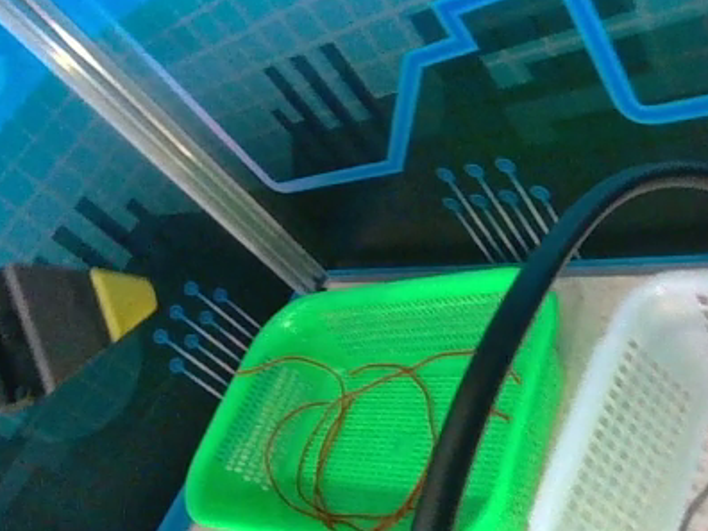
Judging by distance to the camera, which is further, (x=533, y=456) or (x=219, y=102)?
(x=219, y=102)

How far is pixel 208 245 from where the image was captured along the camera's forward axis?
931 millimetres

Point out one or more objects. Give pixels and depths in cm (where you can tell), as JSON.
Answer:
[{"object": "black cable", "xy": [488, 374]}, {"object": "white basket", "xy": [632, 428], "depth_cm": 46.3}]

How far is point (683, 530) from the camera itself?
0.45m

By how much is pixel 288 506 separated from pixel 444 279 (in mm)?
287

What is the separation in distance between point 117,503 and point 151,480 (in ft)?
0.16

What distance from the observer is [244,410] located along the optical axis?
0.75 meters

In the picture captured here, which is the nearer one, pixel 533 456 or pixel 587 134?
pixel 533 456

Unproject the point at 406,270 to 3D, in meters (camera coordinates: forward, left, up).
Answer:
(0.889, -0.068, -0.008)

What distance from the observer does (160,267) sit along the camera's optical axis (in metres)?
0.89

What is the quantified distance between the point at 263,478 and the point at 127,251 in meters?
0.32

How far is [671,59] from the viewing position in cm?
48.9

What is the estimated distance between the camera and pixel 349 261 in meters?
0.96

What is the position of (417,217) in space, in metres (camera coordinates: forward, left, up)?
(0.797, -0.072, 0.054)

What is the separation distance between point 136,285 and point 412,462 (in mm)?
385

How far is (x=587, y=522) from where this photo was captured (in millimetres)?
429

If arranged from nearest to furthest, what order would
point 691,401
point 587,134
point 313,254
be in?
point 691,401
point 587,134
point 313,254

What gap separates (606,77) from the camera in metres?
0.53
